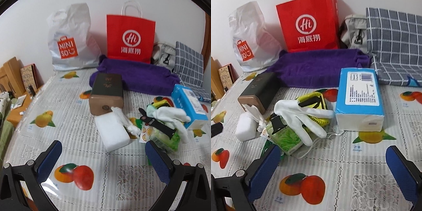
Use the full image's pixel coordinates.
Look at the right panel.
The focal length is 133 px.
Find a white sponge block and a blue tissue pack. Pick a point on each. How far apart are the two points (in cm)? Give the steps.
White sponge block: at (245, 127), depth ≈ 25.6 cm
Blue tissue pack: at (359, 100), depth ≈ 24.3 cm
Difference in the image plane ≈ 25.7 cm
Depth difference = 25.6 - 24.3 = 1.3 cm
Total distance = √(difference in the image plane² + depth difference²) = √(25.7² + 1.3²) = 25.7 cm
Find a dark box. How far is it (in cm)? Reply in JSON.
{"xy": [259, 89], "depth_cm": 30.7}
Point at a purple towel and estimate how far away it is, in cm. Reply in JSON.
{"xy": [317, 66], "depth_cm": 46.9}
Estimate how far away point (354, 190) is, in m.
0.183
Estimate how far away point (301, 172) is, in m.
0.213
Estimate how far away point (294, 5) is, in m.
0.374
